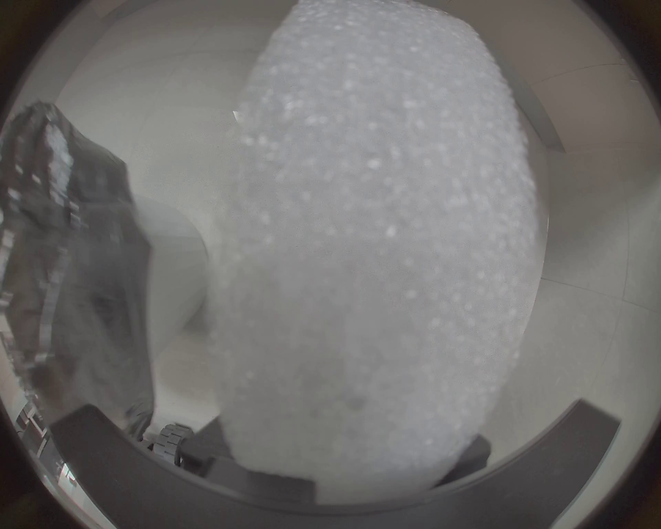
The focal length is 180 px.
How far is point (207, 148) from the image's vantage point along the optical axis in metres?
0.147

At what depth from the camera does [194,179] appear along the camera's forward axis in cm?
14.5

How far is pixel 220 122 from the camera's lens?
0.147 meters

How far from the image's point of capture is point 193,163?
146 mm

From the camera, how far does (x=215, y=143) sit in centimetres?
14.7

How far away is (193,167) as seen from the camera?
0.477ft
